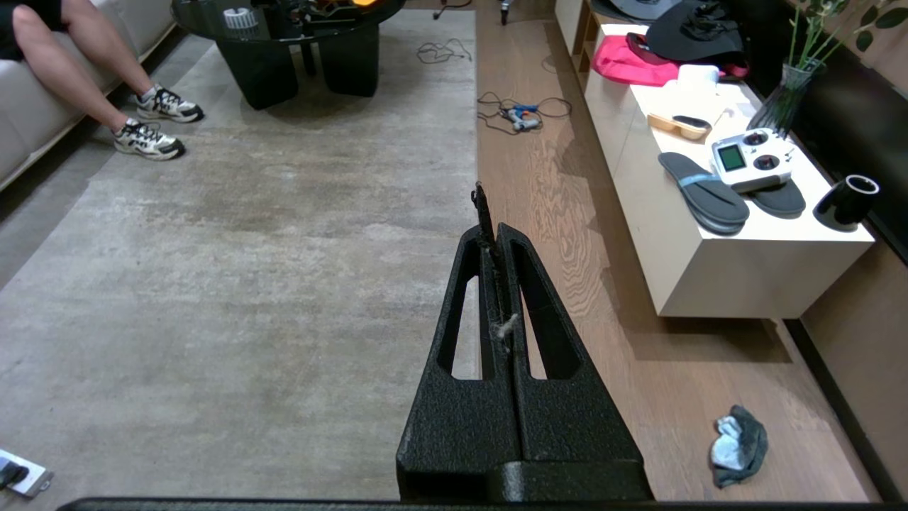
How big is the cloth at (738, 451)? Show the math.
Real size ≈ 16.9 cm
Edges: (731, 408), (744, 479)
Size in pixels = √((744 − 731)² + (479 − 408)²) = 72 px
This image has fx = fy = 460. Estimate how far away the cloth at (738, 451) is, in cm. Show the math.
Distance from the camera = focal length × real size / size in pixels = 460 × 16.9 / 72 = 108.0 cm
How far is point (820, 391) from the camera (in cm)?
118.9
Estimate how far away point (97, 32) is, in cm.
172.0
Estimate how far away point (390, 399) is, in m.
1.162
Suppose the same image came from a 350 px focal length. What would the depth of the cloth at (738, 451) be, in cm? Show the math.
Distance from the camera = focal length × real size / size in pixels = 350 × 16.9 / 72 = 82.2 cm
